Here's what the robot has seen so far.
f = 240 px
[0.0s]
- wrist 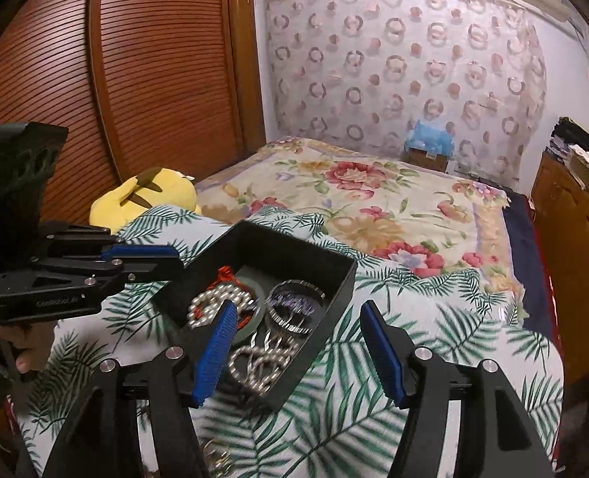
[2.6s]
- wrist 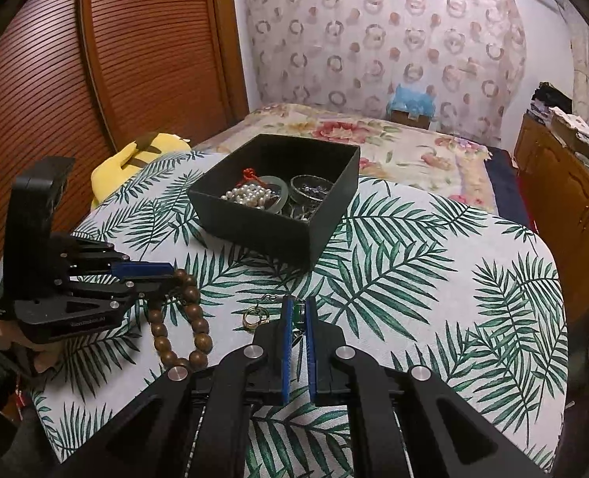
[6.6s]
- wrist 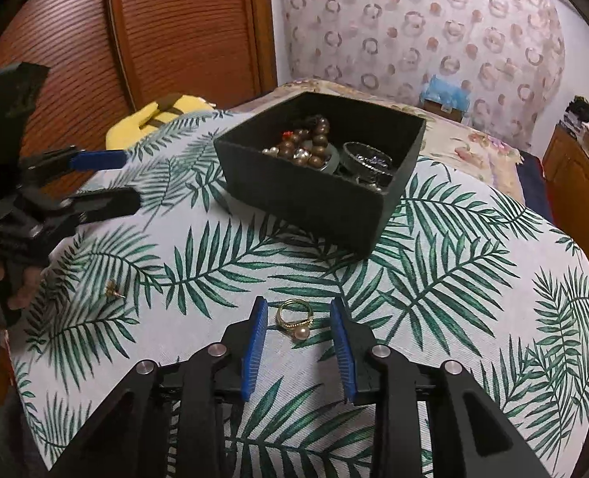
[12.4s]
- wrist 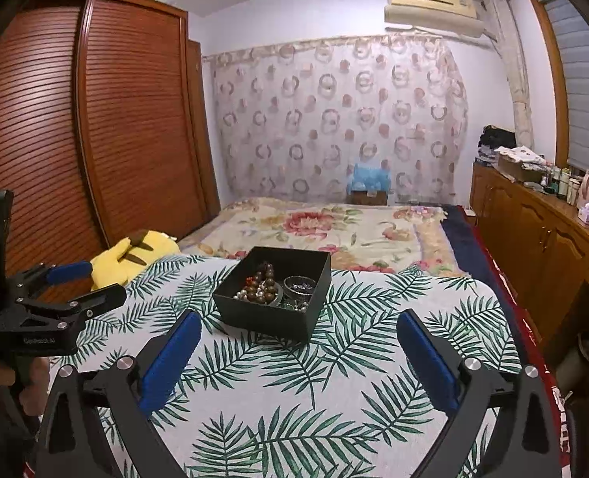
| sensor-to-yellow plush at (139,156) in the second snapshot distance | 60cm. |
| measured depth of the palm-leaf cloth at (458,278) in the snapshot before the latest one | 14cm. |
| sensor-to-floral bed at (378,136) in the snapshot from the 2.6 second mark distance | 103cm. |
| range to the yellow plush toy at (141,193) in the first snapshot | 61cm. |
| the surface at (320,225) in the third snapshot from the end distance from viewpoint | 18cm. |
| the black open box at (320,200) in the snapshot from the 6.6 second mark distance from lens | 14cm. |
